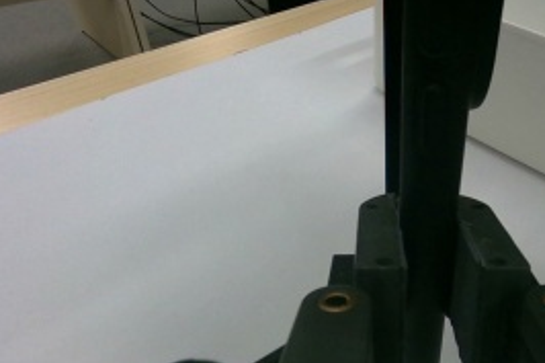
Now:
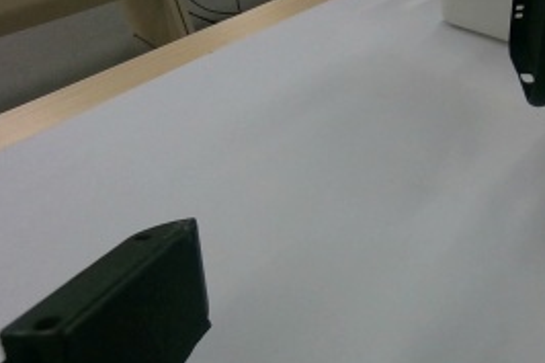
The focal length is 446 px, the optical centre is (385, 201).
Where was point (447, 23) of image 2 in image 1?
[378, 90]
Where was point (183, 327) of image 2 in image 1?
on the gripper
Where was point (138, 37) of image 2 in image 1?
[85, 35]
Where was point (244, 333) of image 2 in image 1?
out of view
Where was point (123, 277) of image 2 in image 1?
on the gripper
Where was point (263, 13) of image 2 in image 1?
[186, 50]
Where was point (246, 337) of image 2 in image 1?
out of view
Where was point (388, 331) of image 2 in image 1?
out of view
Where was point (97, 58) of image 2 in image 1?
[36, 53]
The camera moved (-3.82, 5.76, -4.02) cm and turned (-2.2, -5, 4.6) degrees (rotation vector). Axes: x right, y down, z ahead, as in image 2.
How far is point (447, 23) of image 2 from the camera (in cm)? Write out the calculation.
Same point in image 1: (378, 90)
Lens distortion: small
With the camera's turn undone = (378, 90) rotated by (2.2, 5, -4.6) degrees = (407, 71)
Disparity in y = 71 - 23 = 48 px
Pixels from centre = 71 - 201 = -130 px
Depth = (focal length · move down - pixels from centre · move ahead) / disparity = (446 · 5.76 - (-130) · (-4.02)) / 48 = (2568.96 - 522.6) / 48 = 2046.36 / 48 = 42.6 cm
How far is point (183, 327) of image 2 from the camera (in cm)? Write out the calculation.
Same point in image 1: it moves with the camera, so can't triangulate
Depth by eye ≈ 8.1 cm
